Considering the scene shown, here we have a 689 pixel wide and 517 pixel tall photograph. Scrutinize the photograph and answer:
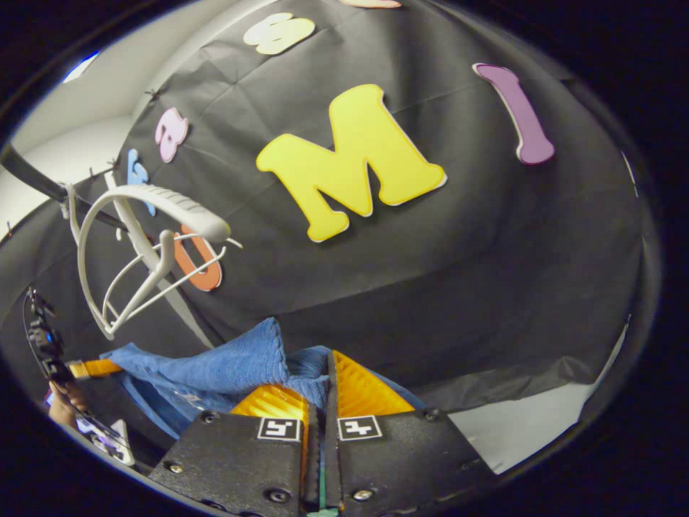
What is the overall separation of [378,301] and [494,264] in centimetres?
29.7

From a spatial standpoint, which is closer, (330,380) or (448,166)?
(330,380)

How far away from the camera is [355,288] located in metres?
0.55

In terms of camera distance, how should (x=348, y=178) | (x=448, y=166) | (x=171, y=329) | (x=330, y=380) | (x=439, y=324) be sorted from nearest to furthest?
(x=330, y=380) < (x=448, y=166) < (x=348, y=178) < (x=439, y=324) < (x=171, y=329)

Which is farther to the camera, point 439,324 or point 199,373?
point 439,324

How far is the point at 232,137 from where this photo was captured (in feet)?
1.54

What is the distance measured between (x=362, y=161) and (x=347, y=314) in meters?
0.43

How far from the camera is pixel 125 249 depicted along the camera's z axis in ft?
2.12

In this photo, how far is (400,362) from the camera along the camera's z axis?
0.64 meters

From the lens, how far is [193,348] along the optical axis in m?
0.76

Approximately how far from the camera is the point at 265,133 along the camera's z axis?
0.44 metres

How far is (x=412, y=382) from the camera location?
67.4cm

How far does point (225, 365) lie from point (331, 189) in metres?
0.42

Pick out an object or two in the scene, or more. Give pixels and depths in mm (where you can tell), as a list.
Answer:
- white hanger (146, 244)
- blue garment (217, 373): 104 mm

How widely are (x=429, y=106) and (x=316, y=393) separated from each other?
495 mm

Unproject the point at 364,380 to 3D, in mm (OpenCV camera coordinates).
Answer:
(12, 69, 101)

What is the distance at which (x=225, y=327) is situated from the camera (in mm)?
816

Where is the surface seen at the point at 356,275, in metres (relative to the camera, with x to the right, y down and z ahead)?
(0.028, 0.045, 0.537)
